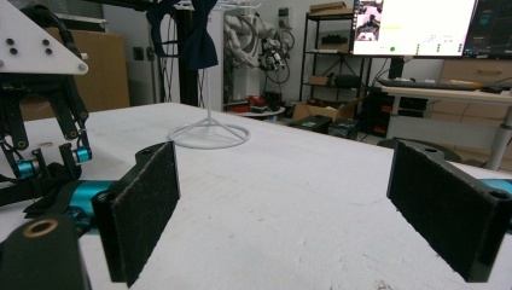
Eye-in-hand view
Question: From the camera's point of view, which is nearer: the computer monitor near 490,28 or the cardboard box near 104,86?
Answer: The computer monitor.

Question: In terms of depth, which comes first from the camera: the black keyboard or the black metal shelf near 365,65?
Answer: The black keyboard.

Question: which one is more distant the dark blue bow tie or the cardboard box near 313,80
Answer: The cardboard box.

